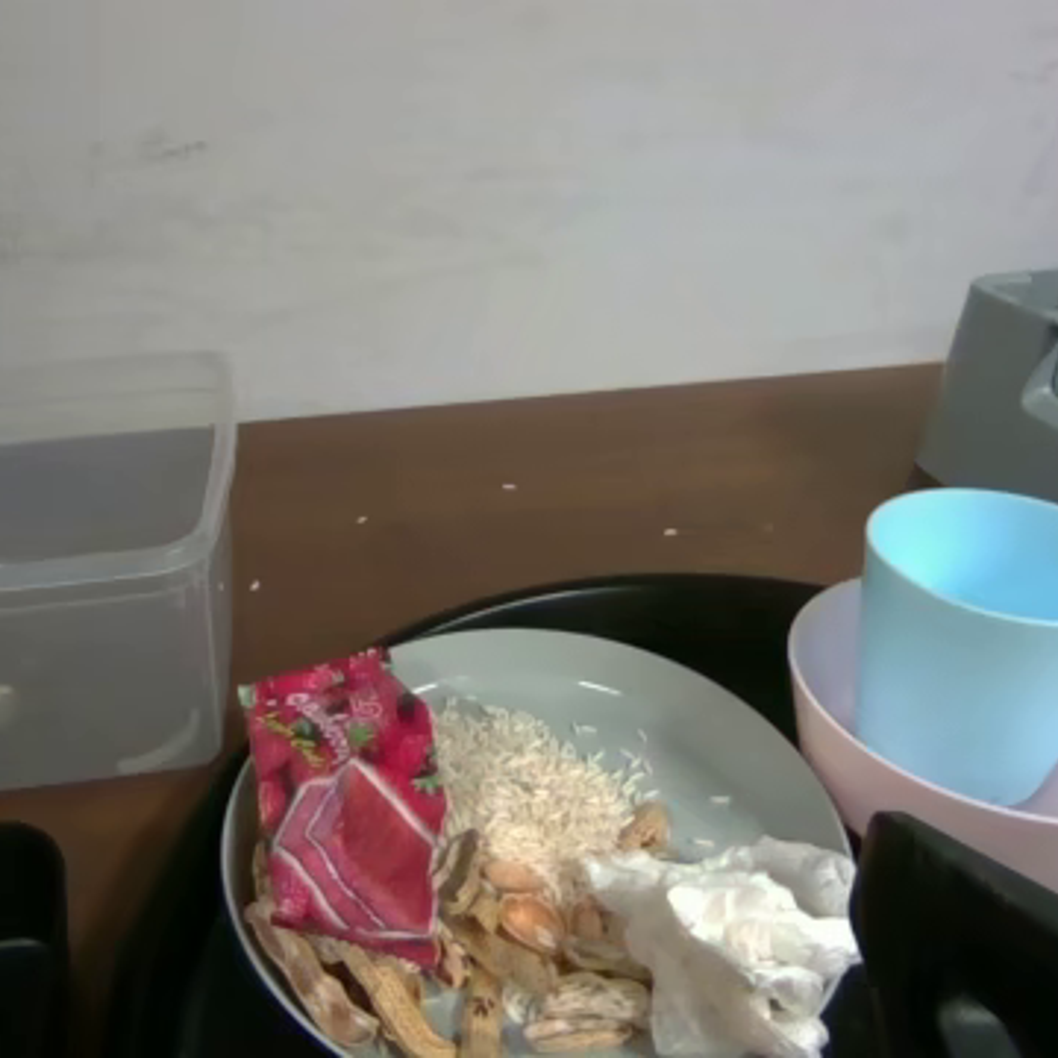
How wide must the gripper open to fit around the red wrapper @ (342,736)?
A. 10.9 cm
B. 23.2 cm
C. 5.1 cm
C. 5.1 cm
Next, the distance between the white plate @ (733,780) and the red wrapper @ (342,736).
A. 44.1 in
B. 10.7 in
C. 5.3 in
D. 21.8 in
C. 5.3 in
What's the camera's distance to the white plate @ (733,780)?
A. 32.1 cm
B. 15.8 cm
A. 32.1 cm
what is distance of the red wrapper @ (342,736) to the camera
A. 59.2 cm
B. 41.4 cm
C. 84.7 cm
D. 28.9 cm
D. 28.9 cm
